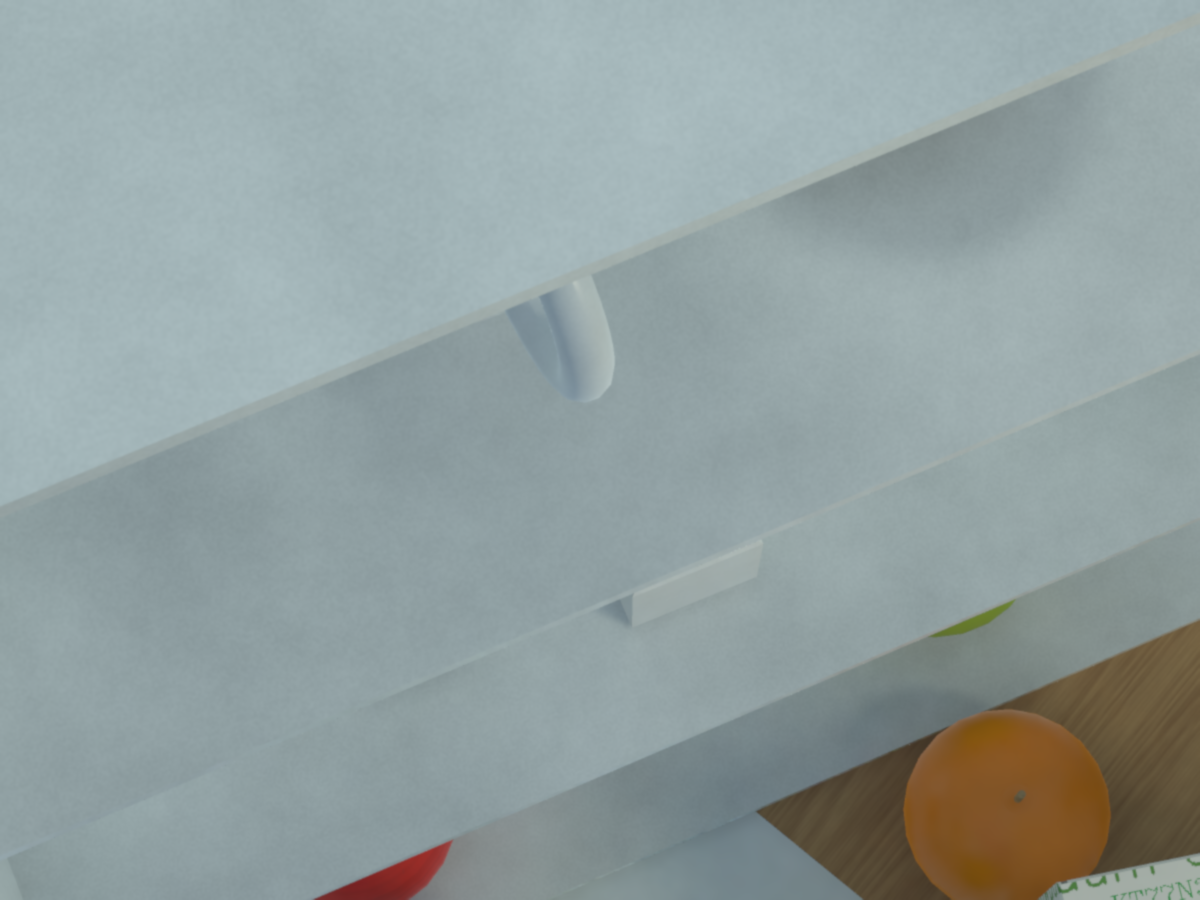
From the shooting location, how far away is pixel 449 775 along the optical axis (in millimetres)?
852

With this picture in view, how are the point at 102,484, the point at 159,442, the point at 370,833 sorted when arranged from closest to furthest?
the point at 159,442
the point at 102,484
the point at 370,833

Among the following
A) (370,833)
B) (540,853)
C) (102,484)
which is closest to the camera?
(102,484)

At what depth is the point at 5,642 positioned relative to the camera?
63.7 centimetres

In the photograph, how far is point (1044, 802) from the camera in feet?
3.332

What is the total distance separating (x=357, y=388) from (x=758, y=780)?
1.479ft

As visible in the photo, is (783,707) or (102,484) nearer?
(102,484)

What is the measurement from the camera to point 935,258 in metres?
0.655

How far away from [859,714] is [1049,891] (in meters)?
0.157

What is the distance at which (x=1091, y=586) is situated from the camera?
1.087 meters

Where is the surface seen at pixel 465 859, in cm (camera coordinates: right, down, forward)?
(-4.4, 13.3, 106.6)

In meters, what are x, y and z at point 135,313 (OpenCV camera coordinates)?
(-0.060, -0.018, 0.424)

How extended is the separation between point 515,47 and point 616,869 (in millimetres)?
662

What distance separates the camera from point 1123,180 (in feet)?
2.162

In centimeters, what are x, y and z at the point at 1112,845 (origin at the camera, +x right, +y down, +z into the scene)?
(16.7, 12.9, 107.1)

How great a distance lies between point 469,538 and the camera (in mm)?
642

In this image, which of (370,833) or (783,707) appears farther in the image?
(783,707)

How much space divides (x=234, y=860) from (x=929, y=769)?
0.889 ft

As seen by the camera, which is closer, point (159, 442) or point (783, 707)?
point (159, 442)

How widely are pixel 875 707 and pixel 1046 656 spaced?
59 millimetres

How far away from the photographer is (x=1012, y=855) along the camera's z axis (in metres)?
1.015

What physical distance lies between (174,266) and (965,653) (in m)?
0.686

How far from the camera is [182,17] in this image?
0.434 metres
